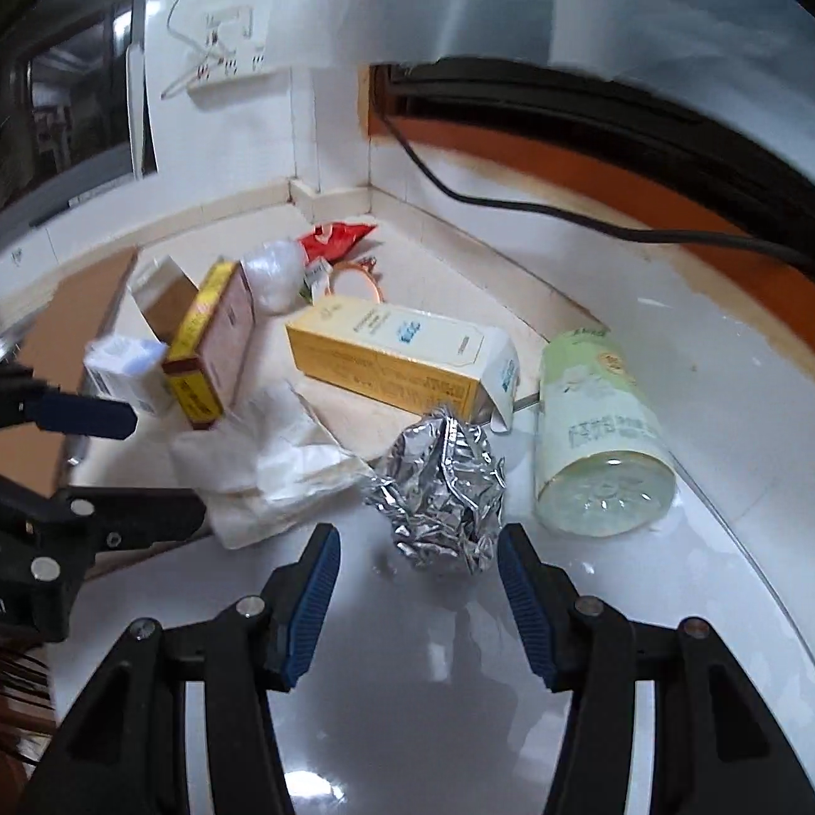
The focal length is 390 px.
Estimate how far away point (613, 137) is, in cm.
16.8
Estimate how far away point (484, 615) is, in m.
0.152
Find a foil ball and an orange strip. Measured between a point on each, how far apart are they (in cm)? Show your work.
Foil ball: pixel (442, 496), depth: about 14.4 cm
Orange strip: pixel (699, 251), depth: about 14.4 cm
Difference in the image plane: about 18.1 cm
Depth difference = 14.4 - 14.4 = 0.0 cm
Straight-line distance = sqrt(difference in the image plane^2 + depth difference^2) = sqrt(18.1^2 + 0.0^2) = 18.1 cm
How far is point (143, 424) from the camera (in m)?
0.209
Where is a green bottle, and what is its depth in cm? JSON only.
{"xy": [596, 439], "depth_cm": 14.0}
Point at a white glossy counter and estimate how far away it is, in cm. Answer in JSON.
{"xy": [417, 721], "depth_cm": 12.0}
